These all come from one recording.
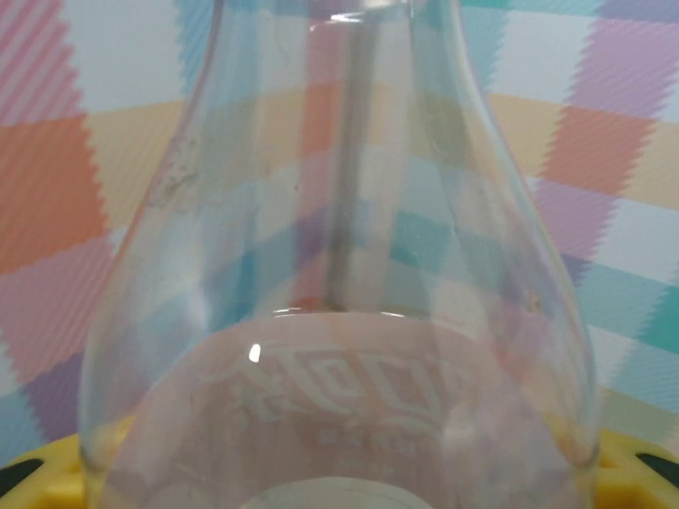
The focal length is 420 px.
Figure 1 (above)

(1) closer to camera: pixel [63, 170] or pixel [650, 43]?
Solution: Pixel [63, 170].
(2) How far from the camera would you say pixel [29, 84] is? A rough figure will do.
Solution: 24 cm.
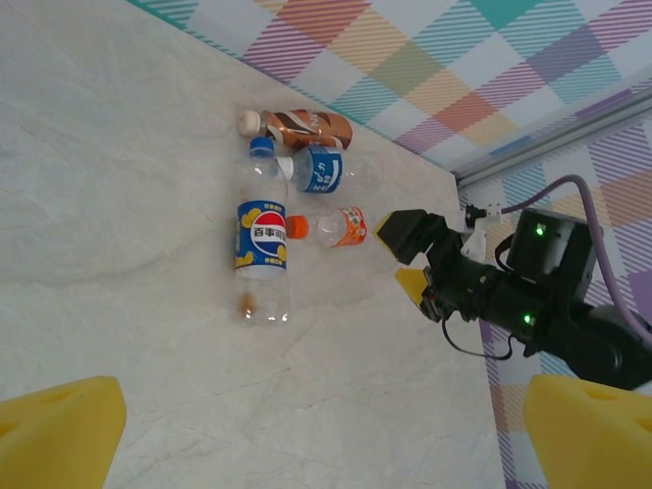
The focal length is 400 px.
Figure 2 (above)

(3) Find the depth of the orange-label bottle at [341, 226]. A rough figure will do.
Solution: 53 cm.
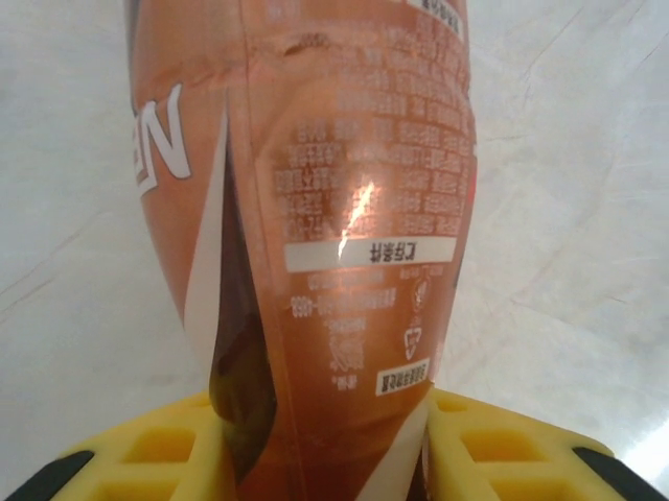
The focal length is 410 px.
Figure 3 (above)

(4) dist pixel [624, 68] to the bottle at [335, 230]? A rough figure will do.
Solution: 15 cm.
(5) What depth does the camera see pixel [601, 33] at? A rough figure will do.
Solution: 15 cm.
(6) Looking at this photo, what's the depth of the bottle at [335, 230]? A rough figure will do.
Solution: 6 cm.
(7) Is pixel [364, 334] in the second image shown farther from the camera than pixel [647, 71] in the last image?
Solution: Yes.
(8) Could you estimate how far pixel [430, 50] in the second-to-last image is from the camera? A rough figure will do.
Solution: 59 cm.
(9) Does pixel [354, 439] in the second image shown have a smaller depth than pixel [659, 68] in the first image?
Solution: No.
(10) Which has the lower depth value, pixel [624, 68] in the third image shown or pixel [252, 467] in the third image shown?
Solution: Pixel [252, 467] in the third image shown.
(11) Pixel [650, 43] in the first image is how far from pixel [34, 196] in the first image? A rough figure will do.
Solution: 55 cm.
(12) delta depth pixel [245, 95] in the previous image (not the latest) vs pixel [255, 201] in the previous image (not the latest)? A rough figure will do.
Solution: 11 cm.
